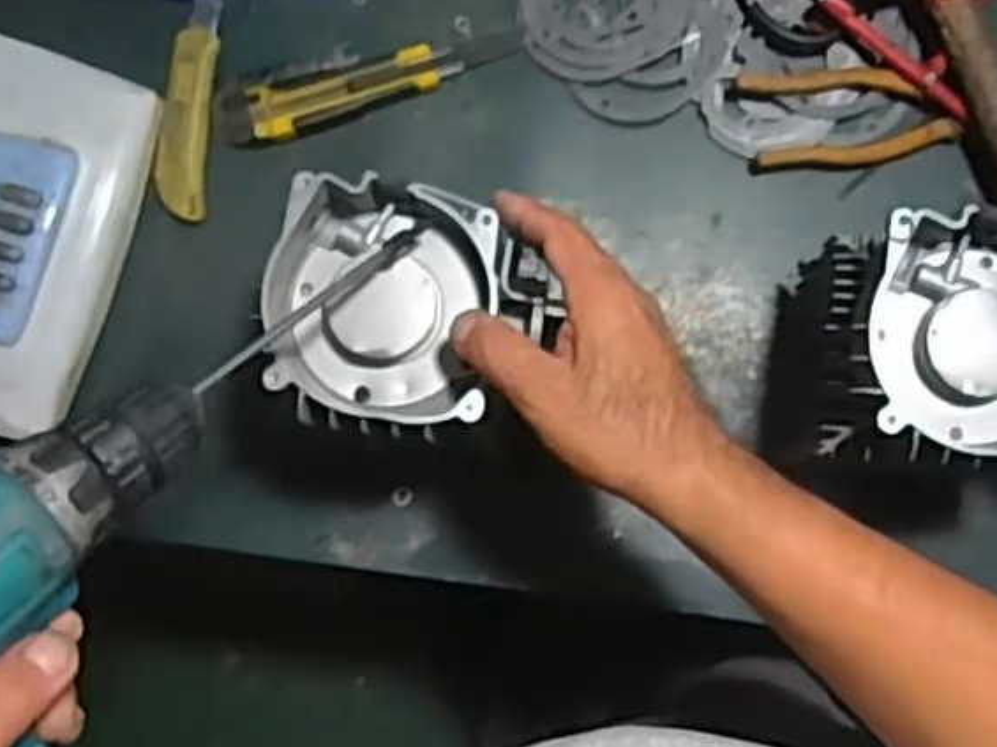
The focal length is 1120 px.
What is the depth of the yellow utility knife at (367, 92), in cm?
72.9
